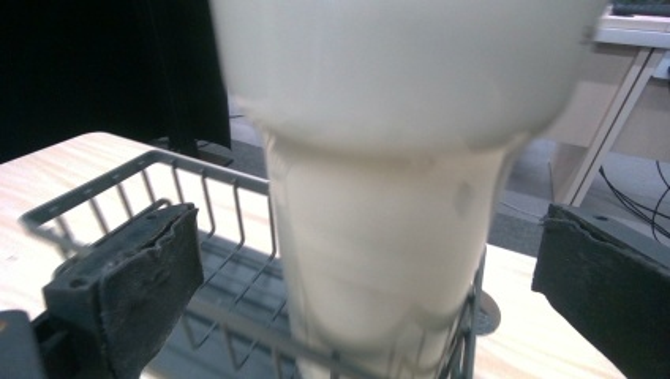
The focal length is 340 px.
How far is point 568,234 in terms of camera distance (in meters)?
0.078

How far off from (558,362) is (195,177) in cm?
39.4

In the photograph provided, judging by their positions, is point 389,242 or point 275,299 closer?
point 389,242

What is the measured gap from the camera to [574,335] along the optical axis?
25.5 centimetres

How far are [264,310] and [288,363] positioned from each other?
3.7cm

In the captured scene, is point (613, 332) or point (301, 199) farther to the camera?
point (301, 199)

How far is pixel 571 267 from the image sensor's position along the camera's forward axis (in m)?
0.078

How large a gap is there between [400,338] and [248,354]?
0.121 meters

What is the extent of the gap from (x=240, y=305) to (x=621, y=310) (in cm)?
20.7

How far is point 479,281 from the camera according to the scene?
16.3cm

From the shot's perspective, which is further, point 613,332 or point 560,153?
point 560,153

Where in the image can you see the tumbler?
(395, 237)

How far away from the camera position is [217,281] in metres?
0.243

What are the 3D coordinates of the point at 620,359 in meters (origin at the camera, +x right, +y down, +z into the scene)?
(0.057, 0.034, 0.068)

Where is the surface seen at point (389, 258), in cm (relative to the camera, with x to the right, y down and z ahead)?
(1.7, 2.1, 10.6)

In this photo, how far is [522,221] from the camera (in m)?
1.427

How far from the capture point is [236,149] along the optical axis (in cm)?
178.2

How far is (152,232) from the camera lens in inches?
2.87
